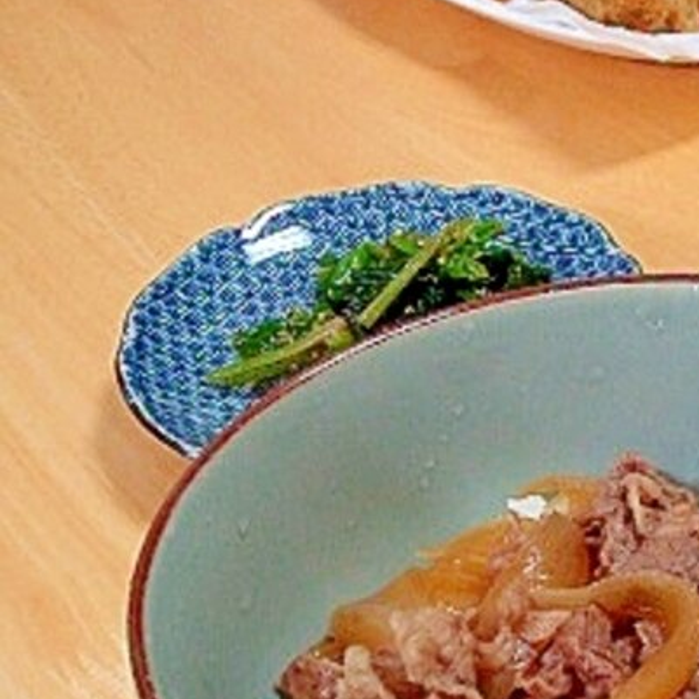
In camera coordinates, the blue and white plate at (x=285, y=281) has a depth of 65 cm.
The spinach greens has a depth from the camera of 63 cm.
